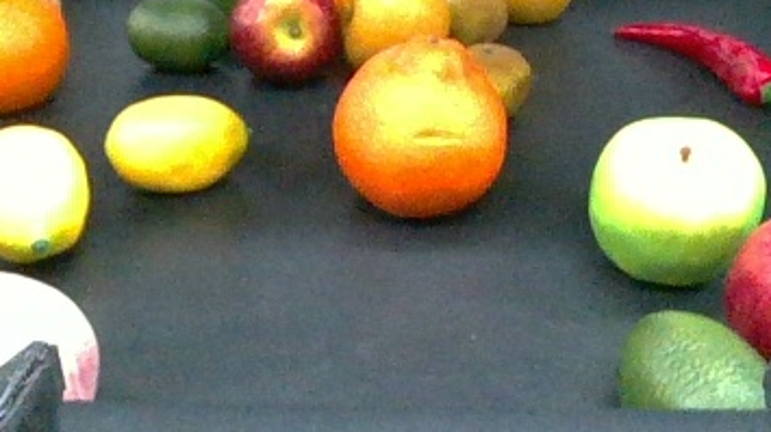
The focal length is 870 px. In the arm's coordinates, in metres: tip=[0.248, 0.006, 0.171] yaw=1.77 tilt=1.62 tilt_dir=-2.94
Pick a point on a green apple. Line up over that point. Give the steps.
Green apple: pixel (676, 194)
Spot straight below the gripper: below the picture
Offset right in the picture ≈ 0.148 m
Offset up in the picture ≈ 0.282 m
Picture right, in the arm's axes = (cos(yaw), sin(yaw)) = (cos(1.77), sin(1.77)) = (-0.198, 0.980)
Picture up, in the arm's axes = (-sin(yaw), cos(yaw)) = (-0.980, -0.198)
Move = offset right × picture right + offset up × picture up = 0.148 × (-0.198, 0.980) + 0.282 × (-0.980, -0.198) = (-0.306, 0.089) m
New position = tip + move = (0.248, 0.006) + (-0.306, 0.089) = (-0.058, 0.095) m
Distance to move = √((-0.306)² + 0.089²) = 0.319 m
Lined up already (within 0.02 m)? 0.319 ≥ 0.02, so no
